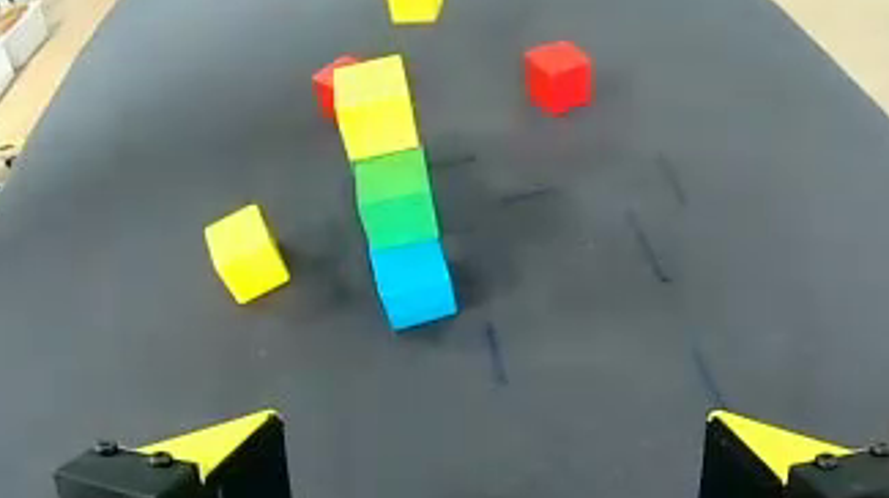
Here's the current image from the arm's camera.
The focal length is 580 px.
Which way must the yellow cube at 244,253 move to reach the red cube at 562,80, left or right?
A: left B: right
B: right

Based on the image, is the green cube at 397,212 less than 6.5cm across?
A: No B: Yes
B: Yes

If the robot picked up the red cube at 562,80 and carried it to the green cube at 397,212, would that object end up farther from the camera or closer to it than where it started?
A: closer B: farther
A: closer

